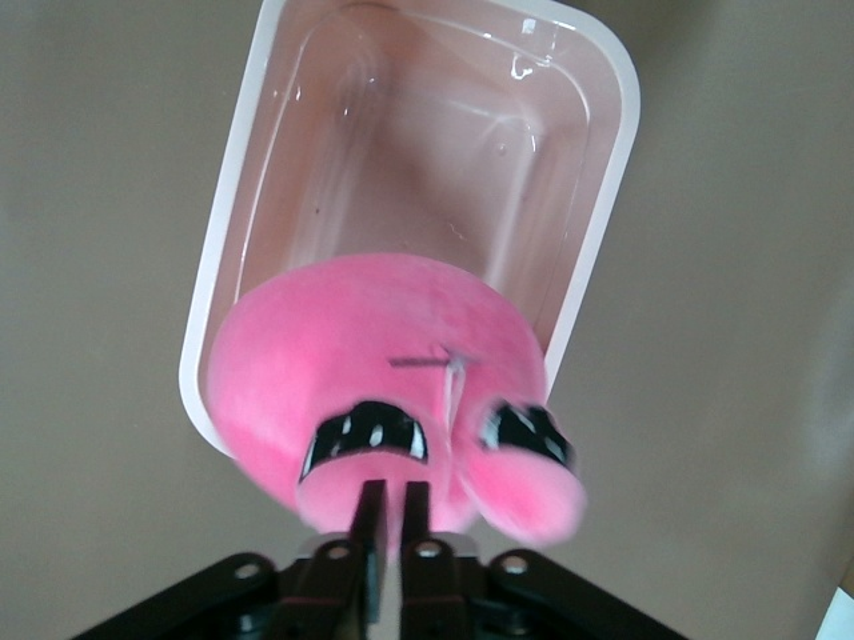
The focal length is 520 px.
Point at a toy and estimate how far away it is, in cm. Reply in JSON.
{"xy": [387, 367], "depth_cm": 20.2}
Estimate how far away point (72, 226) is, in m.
0.445
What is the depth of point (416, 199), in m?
0.448
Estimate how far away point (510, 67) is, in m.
0.409
